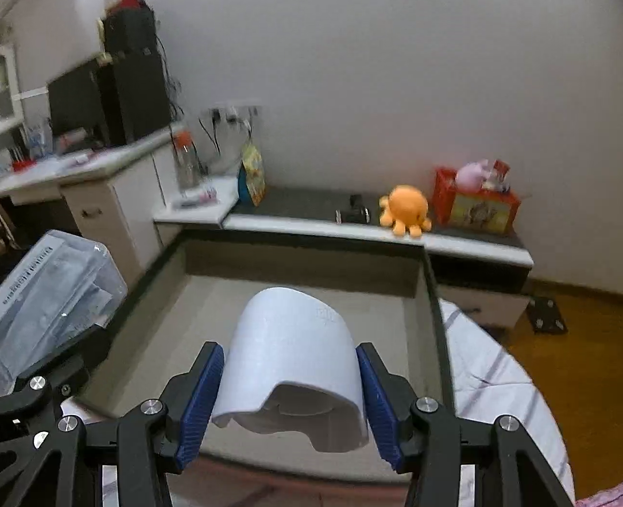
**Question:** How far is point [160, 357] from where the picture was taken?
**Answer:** It's about 240 mm away.

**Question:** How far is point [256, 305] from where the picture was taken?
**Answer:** It's about 109 mm away.

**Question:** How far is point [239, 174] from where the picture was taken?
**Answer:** It's about 1090 mm away.

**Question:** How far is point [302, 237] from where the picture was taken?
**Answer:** It's about 315 mm away.

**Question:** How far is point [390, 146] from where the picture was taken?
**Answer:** It's about 1126 mm away.

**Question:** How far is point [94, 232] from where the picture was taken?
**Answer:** It's about 929 mm away.

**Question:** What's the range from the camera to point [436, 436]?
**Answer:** Looks like 61 mm.

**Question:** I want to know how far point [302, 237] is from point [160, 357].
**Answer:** Around 188 mm.

